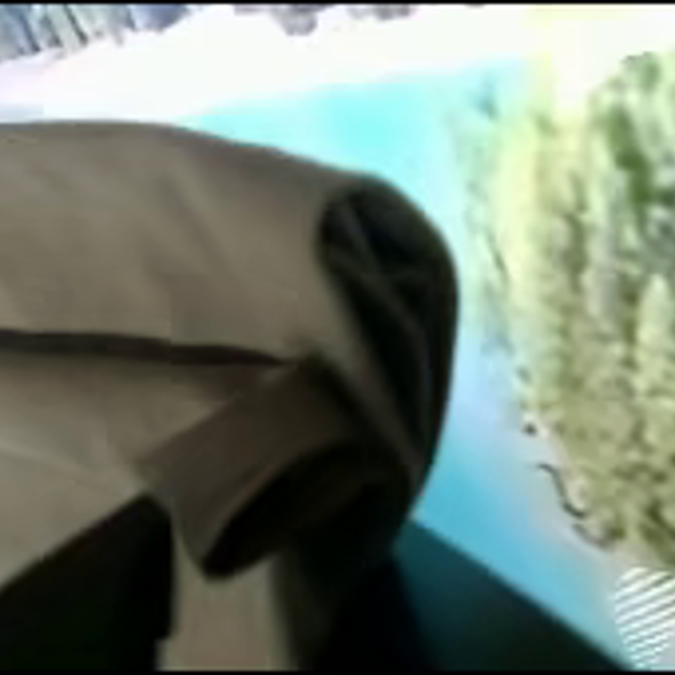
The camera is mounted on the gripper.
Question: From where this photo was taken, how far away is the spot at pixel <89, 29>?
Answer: About 0.162 meters from the camera.

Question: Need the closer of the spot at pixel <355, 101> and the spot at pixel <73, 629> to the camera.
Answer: The spot at pixel <73, 629>, by the look of it.

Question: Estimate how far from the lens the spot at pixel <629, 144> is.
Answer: Roughly 0.123 meters from the viewpoint.

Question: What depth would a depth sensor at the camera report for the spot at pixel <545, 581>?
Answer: It's 0.168 meters away.

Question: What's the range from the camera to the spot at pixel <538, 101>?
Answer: It's about 0.126 meters away.

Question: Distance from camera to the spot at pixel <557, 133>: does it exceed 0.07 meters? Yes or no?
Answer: Yes.

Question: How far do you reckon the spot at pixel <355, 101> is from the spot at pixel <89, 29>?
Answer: About 0.055 meters, straight-line.

